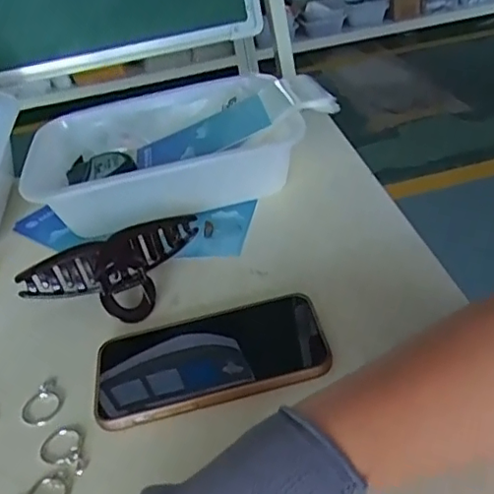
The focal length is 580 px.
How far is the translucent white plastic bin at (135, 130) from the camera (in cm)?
57.1
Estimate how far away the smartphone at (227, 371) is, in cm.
38.1
